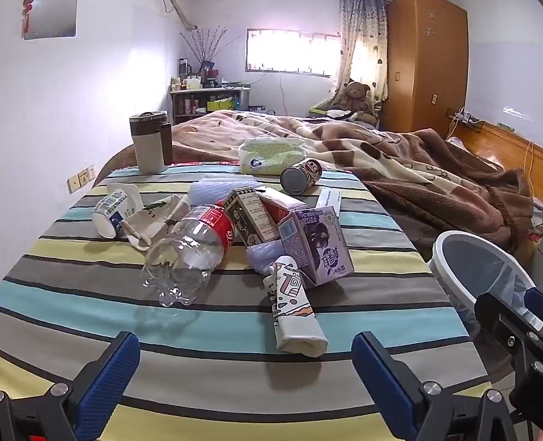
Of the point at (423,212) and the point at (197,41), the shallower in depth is the point at (423,212).
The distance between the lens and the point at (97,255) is 27.1 centimeters.
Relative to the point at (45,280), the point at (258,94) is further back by 239.0 centimeters.
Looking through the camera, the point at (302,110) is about 265.2 centimeters away.
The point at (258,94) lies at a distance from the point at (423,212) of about 246.0 centimeters.
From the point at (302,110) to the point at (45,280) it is 281.3 centimeters.
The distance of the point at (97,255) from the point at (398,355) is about 35.0 centimeters.
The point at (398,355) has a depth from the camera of 18.3 centimeters.
